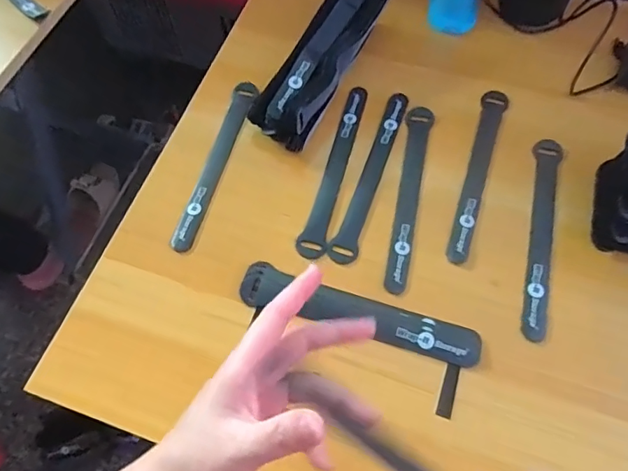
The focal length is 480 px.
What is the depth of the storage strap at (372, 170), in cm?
46.2
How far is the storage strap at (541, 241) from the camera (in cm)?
42.8
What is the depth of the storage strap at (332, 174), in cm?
46.6
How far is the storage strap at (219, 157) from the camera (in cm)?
47.4
